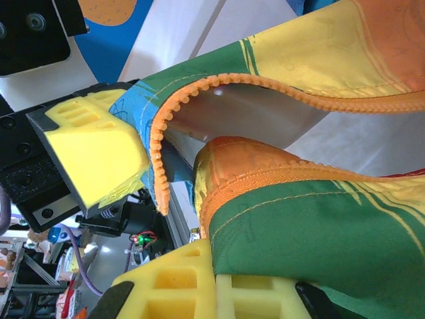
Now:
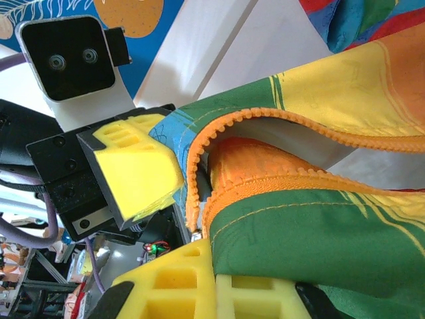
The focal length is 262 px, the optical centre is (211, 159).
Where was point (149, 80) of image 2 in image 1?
[128, 70]
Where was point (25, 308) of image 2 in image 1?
[16, 313]
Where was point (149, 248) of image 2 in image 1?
[135, 239]
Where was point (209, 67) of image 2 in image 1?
[189, 55]
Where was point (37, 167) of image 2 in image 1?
out of view
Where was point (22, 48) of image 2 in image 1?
out of view
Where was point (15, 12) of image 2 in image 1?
out of view
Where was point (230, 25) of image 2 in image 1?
[208, 11]
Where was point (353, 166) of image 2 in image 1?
[331, 140]
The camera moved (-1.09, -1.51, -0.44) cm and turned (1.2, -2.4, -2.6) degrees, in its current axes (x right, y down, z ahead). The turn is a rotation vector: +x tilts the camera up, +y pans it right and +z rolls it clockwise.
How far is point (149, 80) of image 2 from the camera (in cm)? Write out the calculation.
Match in image 1: (128, 70)
Lens distortion: small
Without the rotation = (128, 70) rotated by (-1.2, 2.4, 2.6) degrees = (144, 74)
Parallax in y = 74 − 80 = -6 px, too small to triangulate
Estimated depth ≈ 68.8 cm
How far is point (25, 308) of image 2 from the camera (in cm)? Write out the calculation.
Match in image 1: (16, 313)
Lens distortion: small
Without the rotation = (16, 313) rotated by (-1.2, 2.4, 2.6) degrees = (24, 307)
Parallax in x = 24 − 25 = -1 px, too small to triangulate
Estimated depth ≈ 270.4 cm
